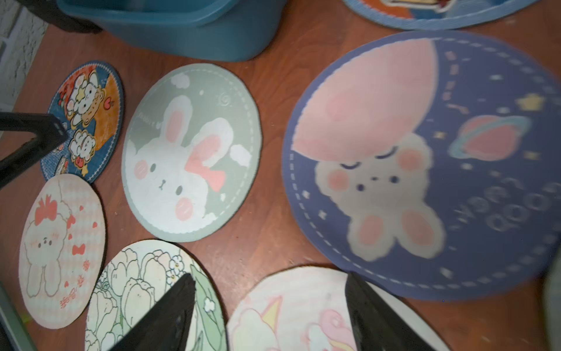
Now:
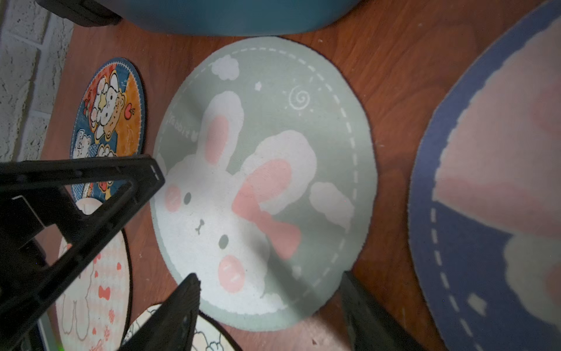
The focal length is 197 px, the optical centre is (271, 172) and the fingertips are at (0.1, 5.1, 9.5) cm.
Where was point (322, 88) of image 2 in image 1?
[236, 94]
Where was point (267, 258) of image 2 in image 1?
[206, 194]
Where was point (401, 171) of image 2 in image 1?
[280, 138]
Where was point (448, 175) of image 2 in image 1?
[297, 138]
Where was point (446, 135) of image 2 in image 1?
[297, 119]
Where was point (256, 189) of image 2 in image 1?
[200, 153]
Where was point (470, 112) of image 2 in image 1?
[307, 108]
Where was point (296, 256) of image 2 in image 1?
[223, 188]
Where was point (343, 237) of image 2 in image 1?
[246, 172]
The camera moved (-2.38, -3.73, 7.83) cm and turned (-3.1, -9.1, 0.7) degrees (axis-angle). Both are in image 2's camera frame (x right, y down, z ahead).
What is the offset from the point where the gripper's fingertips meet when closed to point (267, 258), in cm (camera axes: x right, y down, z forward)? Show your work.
In image 1: (206, 194)
Lens distortion: small
Without the rotation = (206, 194) rotated by (3.1, 9.1, -0.7) degrees = (240, 183)
Disparity in y = 183 − 258 = -75 px
Pixels from centre = 183 − 172 = 11 px
Depth = (focal length × move down − pixels from centre × move ahead) / disparity = (197 × (-3.73) − 11 × 7.83) / (-75) = (-734.81 − 86.13) / (-75) = -820.94 / (-75) = 10.9 cm
Right of the camera ≈ -0.3 cm
Down from the camera ≈ 4.4 cm
Offset = (right, down, depth) − fingertips = (-0.3, 4.4, 10.9) − (0.1, 5.1, 9.5) = (-0.4, -0.7, 1.4) cm
Is that point where the fingertips would close? no
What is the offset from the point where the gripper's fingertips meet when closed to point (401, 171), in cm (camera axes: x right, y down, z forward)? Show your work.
In image 1: (280, 138)
Lens distortion: small
Without the rotation = (280, 138) rotated by (3.1, 9.1, -0.7) degrees = (312, 126)
Disparity in x = 312 − 401 = -89 px
Pixels from centre = 312 − 271 = 41 px
Depth = (focal length × move right − pixels from centre × move ahead) / disparity = (197 × (-2.38) − 41 × 7.83) / (-89) = (-468.86 − 321.03) / (-89) = -789.89 / (-89) = 8.9 cm
Right of the camera = (x − centre x) × depth / focal length = (401 − 271) × 8.9 / 197 = 5.9 cm
Down from the camera = (y − centre y) × depth / focal length = (171 − 172) × 8.9 / 197 = 0.0 cm
Offset = (right, down, depth) − fingertips = (5.9, 0.0, 8.9) − (0.1, 5.1, 9.5) = (5.8, -5.1, -0.6) cm
Is that point where the fingertips would close? no
